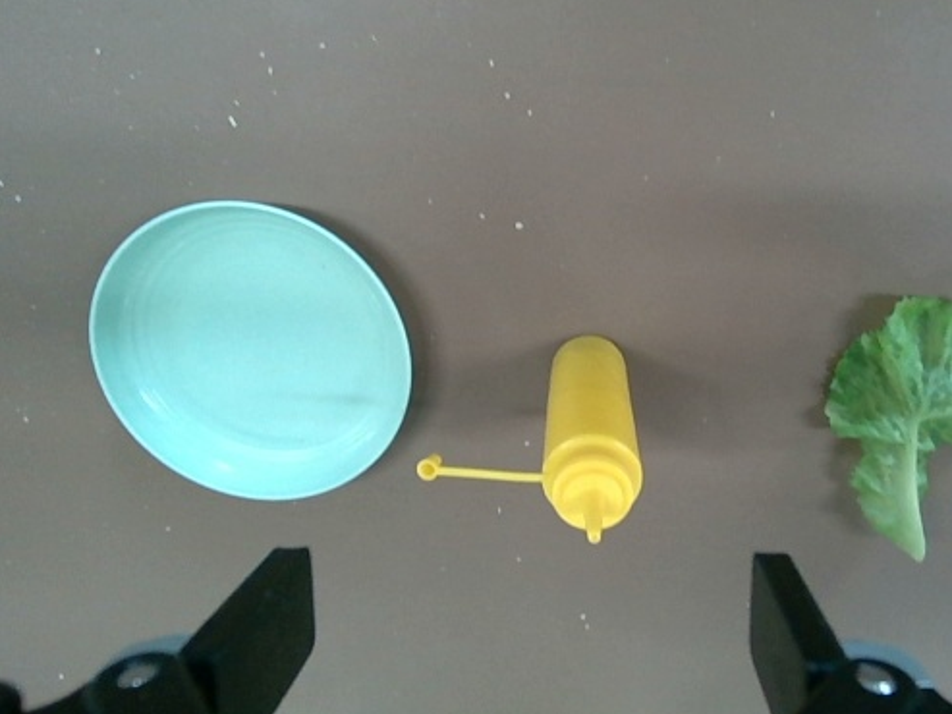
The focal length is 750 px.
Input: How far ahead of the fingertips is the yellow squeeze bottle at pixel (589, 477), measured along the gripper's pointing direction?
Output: Roughly 0.171 meters.
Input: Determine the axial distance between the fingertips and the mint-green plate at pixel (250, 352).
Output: Roughly 0.317 meters.
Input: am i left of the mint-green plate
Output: No.
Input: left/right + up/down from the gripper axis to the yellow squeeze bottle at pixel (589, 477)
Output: Right 0.013 meters, down 0.042 meters.
